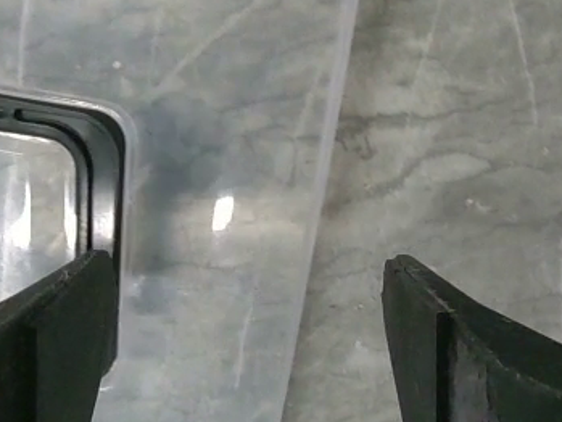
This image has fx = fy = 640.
The distance between the camera and the handle near (92, 169) comes out to 17.2 cm.
Relative to the camera, point (152, 289) sits at a depth of 18.7 cm.
From where the picture was taken, point (520, 393) is about 6.7 cm away.
From the camera's viewpoint, the farther of point (18, 414) and point (111, 179) is point (111, 179).
Point (501, 152) lies at roughly 15.5 cm from the camera.
